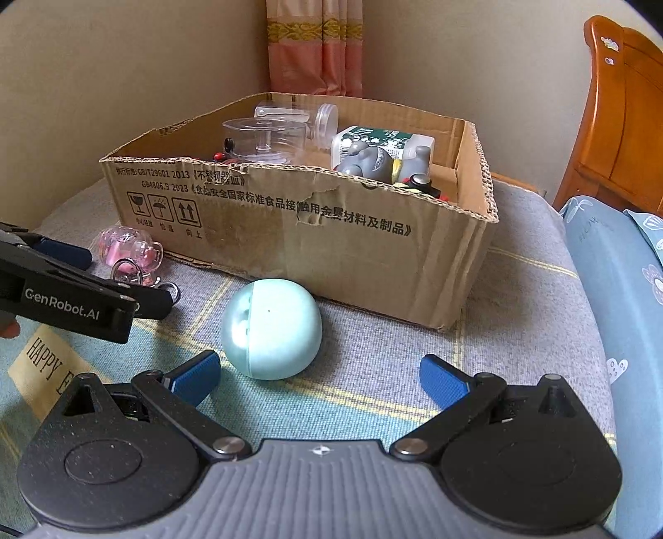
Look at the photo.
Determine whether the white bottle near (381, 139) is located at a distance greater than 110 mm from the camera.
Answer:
Yes
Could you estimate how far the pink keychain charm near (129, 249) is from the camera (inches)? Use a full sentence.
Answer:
The pink keychain charm near (129, 249) has a depth from the camera of 7.3 in.
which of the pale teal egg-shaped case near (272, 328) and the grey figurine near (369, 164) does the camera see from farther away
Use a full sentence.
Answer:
Between the pale teal egg-shaped case near (272, 328) and the grey figurine near (369, 164), the one lying at greater depth is the grey figurine.
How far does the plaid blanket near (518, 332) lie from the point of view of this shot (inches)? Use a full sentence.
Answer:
Looking through the camera, the plaid blanket near (518, 332) is about 6.6 in away.
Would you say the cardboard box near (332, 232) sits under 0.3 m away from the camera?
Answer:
Yes
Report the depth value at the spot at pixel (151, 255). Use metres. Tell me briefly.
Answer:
The depth of the spot at pixel (151, 255) is 0.187 m.
